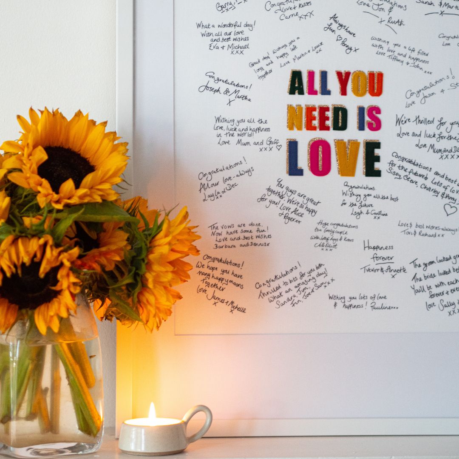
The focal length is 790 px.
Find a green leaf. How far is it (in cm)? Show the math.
Location: (97, 213)
Edge pixels: (57, 213), (138, 220)
Span in pixels = √((138 - 57)² + (220 - 213)²) = 81 px
Actual span ≈ 8.3 cm
Depth = focal length · actual span / span in pixels = 790 · 8.3 / 81 = 81.0 cm
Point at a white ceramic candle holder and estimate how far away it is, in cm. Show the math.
Location: (161, 434)
Edge pixels: (119, 443), (211, 421)
Span in pixels = √((211 - 119)² + (443 - 421)²) = 95 px
Actual span ≈ 10.2 cm
Depth = focal length · actual span / span in pixels = 790 · 10.2 / 95 = 84.8 cm
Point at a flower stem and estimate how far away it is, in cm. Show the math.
Location: (80, 392)
Edge pixels: (62, 343), (95, 435)
Span in pixels = √((95 - 62)² + (435 - 343)²) = 98 px
Actual span ≈ 10.4 cm
Depth = focal length · actual span / span in pixels = 790 · 10.4 / 98 = 83.8 cm
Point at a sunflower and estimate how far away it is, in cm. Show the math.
Location: (165, 269)
Edge pixels: (147, 327), (185, 207)
Span in pixels = √((185 - 147)² + (327 - 207)²) = 126 px
Actual span ≈ 13.2 cm
Depth = focal length · actual span / span in pixels = 790 · 13.2 / 126 = 82.8 cm
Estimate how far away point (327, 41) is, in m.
0.97
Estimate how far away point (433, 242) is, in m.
0.97
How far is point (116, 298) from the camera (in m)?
0.83
